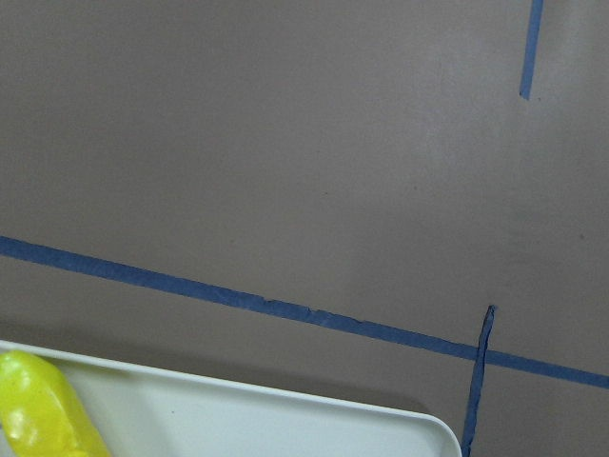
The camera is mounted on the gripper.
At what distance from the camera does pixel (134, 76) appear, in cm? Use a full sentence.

In camera coordinates, pixel (134, 76) has a depth of 26.4 centimetres.

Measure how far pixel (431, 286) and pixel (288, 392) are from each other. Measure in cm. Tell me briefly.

Straight-line distance, pixel (431, 286) to pixel (288, 392): 12.4 centimetres.

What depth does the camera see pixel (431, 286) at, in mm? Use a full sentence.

Relative to the camera, pixel (431, 286) sits at a depth of 312 millimetres.

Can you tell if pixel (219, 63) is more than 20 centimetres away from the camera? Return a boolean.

true

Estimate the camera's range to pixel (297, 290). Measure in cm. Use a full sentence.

From the lens, pixel (297, 290) is about 28.3 centimetres away.

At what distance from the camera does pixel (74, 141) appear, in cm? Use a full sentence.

Relative to the camera, pixel (74, 141) sits at a depth of 25.2 centimetres.

